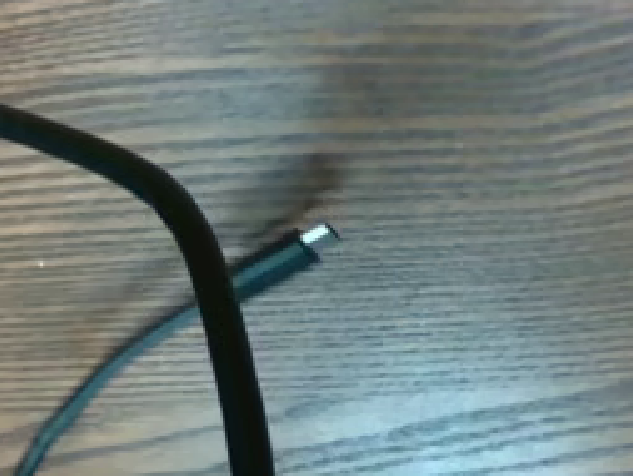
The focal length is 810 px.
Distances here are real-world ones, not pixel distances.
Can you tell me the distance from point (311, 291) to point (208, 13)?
0.071m

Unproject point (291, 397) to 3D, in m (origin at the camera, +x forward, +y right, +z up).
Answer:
(0.220, -0.007, -0.044)

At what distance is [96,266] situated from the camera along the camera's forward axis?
0.212 metres

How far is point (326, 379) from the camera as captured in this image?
8.55 inches

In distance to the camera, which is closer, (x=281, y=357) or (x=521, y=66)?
(x=521, y=66)

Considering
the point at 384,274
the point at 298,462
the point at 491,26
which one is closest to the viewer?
the point at 491,26

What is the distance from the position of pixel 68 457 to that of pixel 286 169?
110 mm

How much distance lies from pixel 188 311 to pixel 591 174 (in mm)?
106

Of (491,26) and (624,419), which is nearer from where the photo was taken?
(491,26)

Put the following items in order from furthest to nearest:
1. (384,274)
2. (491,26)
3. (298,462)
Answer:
(298,462), (384,274), (491,26)

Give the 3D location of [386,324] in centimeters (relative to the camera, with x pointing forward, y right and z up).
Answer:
(21.0, 1.8, -2.3)

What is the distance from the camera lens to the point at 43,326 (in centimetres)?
22.0

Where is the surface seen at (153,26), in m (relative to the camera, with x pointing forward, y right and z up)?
(0.191, -0.038, 0.048)

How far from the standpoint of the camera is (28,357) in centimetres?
22.3

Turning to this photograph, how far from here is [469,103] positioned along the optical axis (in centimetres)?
19.0

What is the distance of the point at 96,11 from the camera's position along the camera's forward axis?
19.1 cm

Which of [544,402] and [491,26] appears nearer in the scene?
[491,26]

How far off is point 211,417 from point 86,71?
0.098 m

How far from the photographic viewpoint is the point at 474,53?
7.35 inches

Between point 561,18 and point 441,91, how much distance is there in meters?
0.029

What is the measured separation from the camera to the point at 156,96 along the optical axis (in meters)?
0.196

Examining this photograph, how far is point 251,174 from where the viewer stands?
0.200 metres

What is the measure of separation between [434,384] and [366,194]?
0.055m
